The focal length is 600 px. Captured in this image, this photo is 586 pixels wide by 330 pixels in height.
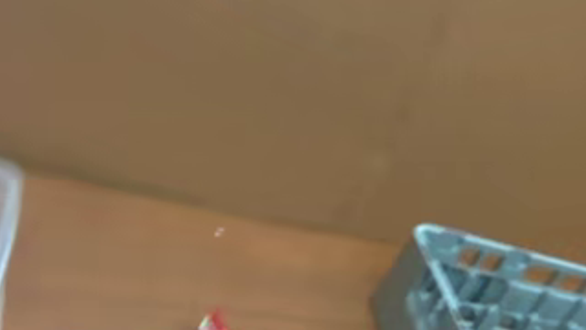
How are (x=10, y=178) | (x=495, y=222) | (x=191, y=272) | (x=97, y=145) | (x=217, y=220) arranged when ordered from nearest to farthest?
(x=10, y=178)
(x=191, y=272)
(x=97, y=145)
(x=217, y=220)
(x=495, y=222)

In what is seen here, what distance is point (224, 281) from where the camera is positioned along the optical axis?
605 millimetres

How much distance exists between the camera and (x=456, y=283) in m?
0.650

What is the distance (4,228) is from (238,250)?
0.277 m

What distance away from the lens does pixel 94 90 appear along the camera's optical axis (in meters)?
0.614

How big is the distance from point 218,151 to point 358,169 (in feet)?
0.549

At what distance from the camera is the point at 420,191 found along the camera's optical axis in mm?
753

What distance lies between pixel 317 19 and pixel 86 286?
0.333m

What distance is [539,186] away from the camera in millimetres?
787

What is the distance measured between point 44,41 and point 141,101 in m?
0.103

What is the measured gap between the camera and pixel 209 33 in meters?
0.601

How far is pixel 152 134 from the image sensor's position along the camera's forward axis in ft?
2.128

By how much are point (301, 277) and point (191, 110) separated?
0.214m

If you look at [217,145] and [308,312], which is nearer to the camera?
[308,312]

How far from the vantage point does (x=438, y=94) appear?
2.238 feet

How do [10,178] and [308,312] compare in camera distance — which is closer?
[10,178]

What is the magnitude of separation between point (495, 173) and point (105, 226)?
1.563ft

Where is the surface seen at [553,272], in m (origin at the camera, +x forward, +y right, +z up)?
(0.694, 0.318, -0.131)

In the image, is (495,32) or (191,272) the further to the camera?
(495,32)

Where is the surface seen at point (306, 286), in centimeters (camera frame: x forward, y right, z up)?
(64.7, 1.6, -13.1)

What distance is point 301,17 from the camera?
0.607m

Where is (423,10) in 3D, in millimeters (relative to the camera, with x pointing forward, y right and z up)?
(623, 140, 166)

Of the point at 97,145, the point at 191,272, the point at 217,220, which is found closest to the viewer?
the point at 191,272
